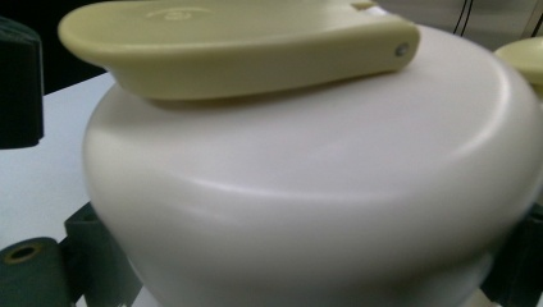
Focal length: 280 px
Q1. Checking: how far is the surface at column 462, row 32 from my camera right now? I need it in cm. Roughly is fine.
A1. 109 centimeters

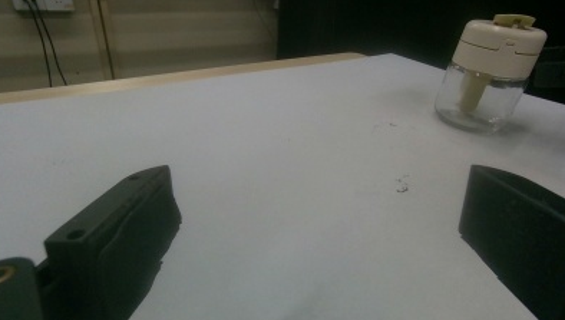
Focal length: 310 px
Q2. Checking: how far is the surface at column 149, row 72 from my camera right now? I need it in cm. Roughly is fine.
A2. 148 centimeters

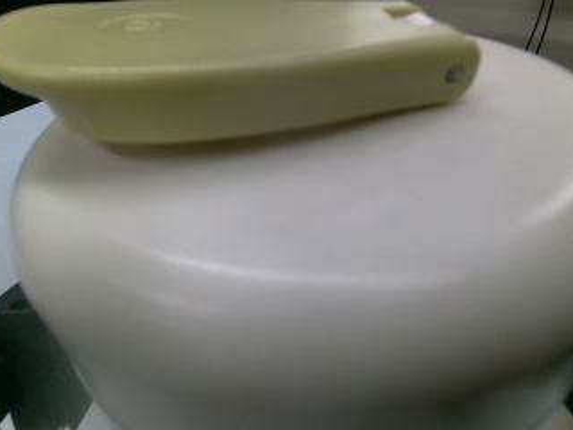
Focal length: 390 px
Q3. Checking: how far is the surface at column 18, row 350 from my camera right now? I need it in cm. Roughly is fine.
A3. 7 centimeters

